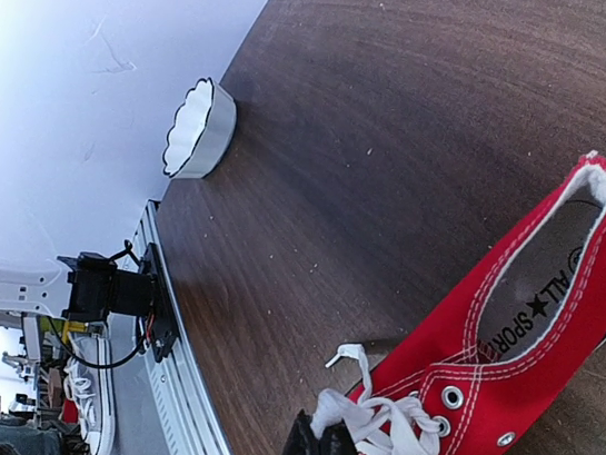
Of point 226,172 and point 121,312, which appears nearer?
point 226,172

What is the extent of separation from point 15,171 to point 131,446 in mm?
508

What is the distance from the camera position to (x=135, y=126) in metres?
0.576

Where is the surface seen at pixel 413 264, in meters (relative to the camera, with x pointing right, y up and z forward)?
(0.066, -0.022, 0.220)

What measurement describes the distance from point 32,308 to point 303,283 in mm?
322

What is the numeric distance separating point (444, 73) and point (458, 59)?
0.58 inches

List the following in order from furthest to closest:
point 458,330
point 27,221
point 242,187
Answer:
point 27,221 > point 242,187 > point 458,330

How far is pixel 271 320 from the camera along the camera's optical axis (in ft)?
1.015

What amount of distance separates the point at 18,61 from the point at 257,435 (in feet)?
2.005

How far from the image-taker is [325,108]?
32.4 cm

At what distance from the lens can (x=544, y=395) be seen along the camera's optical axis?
0.357ft

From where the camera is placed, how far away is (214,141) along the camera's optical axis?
0.435 m

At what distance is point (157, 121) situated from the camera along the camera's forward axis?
1.927 ft

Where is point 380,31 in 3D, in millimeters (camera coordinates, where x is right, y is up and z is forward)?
(66, 169, 292)

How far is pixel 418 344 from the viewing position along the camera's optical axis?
0.153 metres

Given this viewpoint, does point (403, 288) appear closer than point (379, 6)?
Yes

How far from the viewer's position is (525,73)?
0.606 ft
